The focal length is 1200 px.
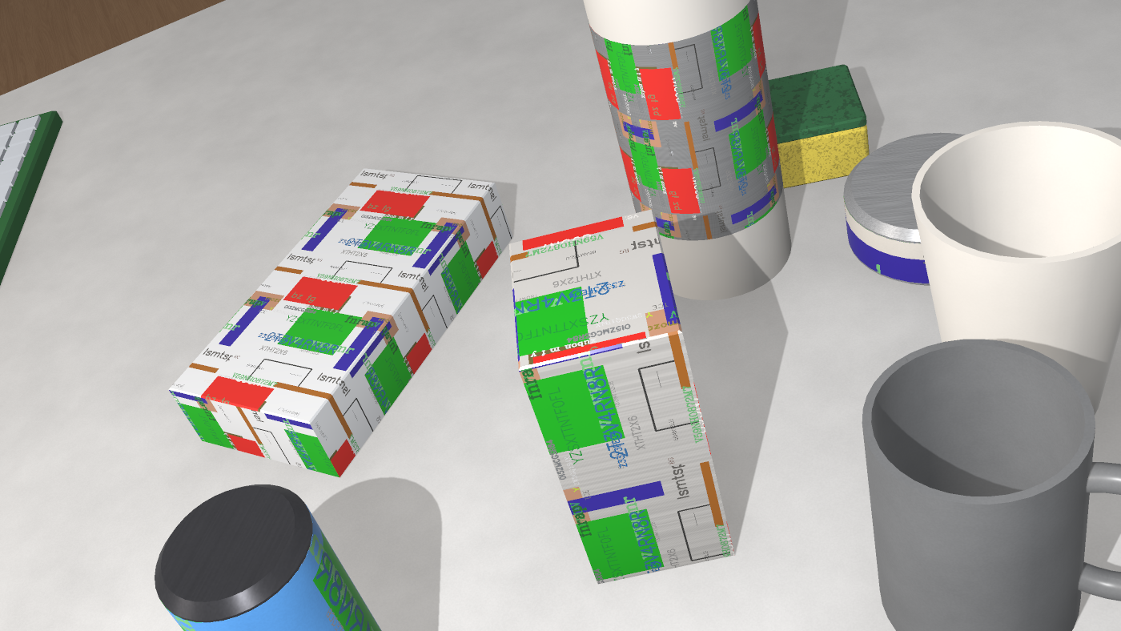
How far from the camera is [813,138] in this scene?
2.104ft

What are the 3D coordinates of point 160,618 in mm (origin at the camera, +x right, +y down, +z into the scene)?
(-181, 137, 544)

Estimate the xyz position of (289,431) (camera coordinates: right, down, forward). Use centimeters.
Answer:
(-12.9, 5.5, 57.0)

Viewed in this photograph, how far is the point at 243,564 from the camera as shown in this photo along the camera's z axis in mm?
375

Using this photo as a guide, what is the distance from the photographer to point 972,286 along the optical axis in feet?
1.454

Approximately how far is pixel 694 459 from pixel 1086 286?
6.05 inches

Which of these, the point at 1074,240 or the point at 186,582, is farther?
the point at 1074,240

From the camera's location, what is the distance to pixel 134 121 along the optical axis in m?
0.910

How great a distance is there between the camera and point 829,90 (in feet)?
2.158

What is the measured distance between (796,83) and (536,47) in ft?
0.779

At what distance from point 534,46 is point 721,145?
33.3cm

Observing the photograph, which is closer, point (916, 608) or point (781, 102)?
point (916, 608)

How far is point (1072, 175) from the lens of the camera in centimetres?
47.9

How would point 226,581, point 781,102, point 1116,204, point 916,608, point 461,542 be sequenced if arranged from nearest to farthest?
point 226,581
point 916,608
point 1116,204
point 461,542
point 781,102

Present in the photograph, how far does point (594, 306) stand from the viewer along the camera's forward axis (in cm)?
43.1

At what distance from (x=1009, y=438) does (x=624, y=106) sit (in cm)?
22.4

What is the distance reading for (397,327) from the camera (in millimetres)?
604
